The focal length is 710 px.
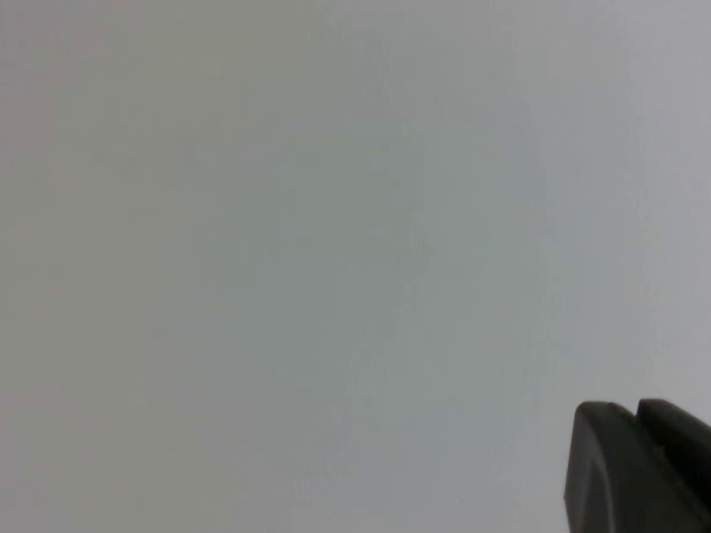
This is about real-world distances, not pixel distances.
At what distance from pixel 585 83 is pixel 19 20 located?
1.220ft

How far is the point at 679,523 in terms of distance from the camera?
0.247 ft

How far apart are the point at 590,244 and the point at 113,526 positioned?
38.9 cm

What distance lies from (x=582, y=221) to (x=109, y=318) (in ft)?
1.083

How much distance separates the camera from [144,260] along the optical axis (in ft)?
1.586

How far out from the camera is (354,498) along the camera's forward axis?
19.96 inches

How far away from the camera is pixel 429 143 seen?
1.553 ft

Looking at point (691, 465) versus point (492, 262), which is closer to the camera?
point (691, 465)

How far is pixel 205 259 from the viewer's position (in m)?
0.484

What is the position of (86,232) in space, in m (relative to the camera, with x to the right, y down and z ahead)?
(-0.183, -0.023, 0.481)

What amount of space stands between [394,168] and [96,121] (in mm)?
200

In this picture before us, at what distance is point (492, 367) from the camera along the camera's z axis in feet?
1.631

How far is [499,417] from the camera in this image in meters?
0.501

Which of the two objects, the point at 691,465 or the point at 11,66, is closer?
the point at 691,465

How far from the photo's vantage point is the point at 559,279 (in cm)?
48.9

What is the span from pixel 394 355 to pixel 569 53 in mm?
233

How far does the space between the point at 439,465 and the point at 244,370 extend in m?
0.154

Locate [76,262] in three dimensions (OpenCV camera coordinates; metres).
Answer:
(-0.191, -0.002, 0.485)

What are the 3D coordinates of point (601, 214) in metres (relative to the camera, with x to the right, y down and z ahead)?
(0.166, -0.035, 0.483)

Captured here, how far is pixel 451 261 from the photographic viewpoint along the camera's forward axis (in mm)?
486
